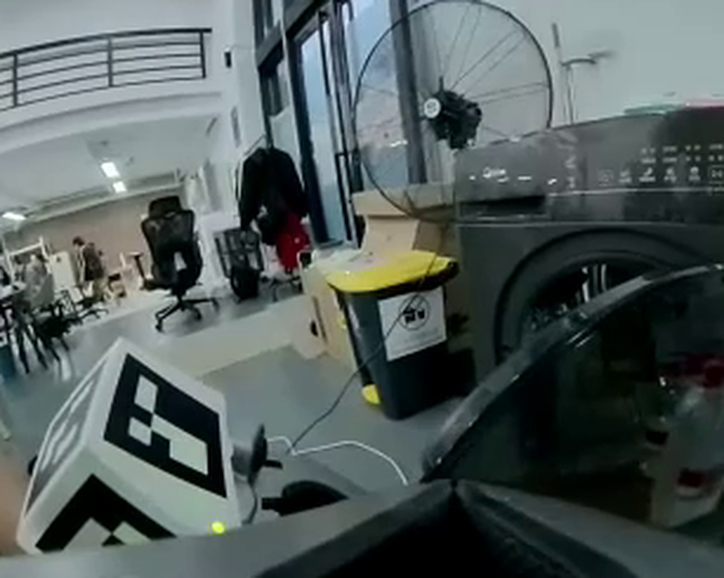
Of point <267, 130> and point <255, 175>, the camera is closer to point <255, 175>.
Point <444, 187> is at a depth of 1.70 metres.
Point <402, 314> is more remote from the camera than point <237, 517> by 1.05 metres.
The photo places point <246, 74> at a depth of 3.97 metres.
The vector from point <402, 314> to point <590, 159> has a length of 0.85 metres.
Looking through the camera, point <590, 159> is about 0.38 metres away.
